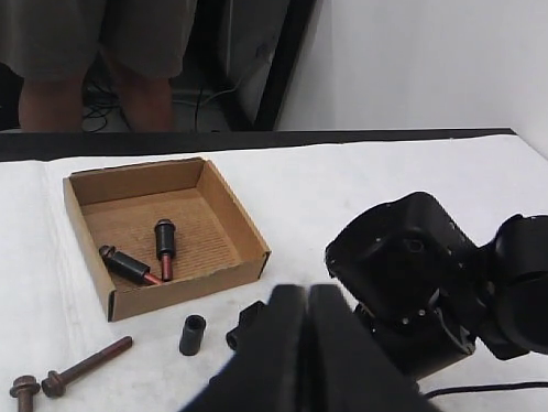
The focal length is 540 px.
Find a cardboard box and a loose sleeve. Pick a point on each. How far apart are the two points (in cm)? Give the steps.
Cardboard box: pixel (85, 237), depth ≈ 48.0 cm
Loose sleeve: pixel (190, 334), depth ≈ 44.3 cm
Gap across the image ≈ 12.5 cm
Depth gap = 48.0 − 44.3 = 3.7 cm
Total distance = √(gap across the image² + depth gap²) = √(12.5² + 3.7²) = 13.0 cm
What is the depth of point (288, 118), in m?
1.798
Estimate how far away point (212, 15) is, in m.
2.293
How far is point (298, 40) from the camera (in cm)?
164.7
